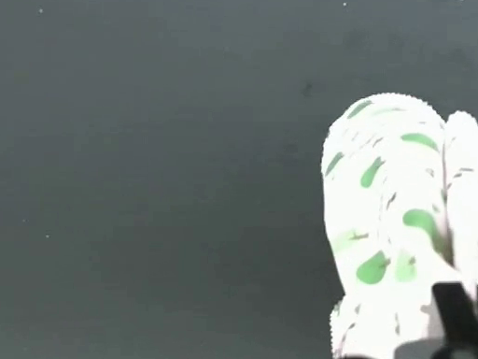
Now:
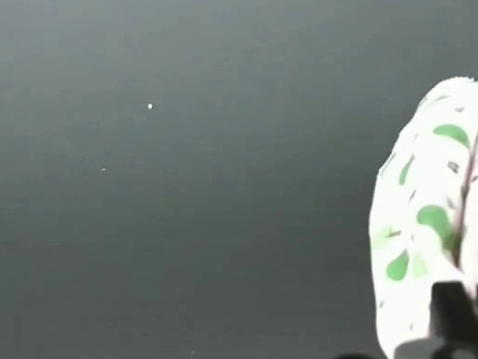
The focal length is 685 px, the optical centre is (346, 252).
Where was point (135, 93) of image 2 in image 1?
out of view
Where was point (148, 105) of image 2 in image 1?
out of view
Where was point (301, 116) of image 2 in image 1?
out of view
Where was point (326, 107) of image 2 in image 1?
out of view
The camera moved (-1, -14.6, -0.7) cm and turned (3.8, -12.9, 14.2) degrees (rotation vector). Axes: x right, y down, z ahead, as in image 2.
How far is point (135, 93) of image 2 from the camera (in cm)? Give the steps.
Match in image 1: out of view, so can't triangulate
Estimated depth: about 40.2 cm
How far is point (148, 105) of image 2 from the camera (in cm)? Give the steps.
Match in image 1: out of view, so can't triangulate
Estimated depth: about 40.3 cm
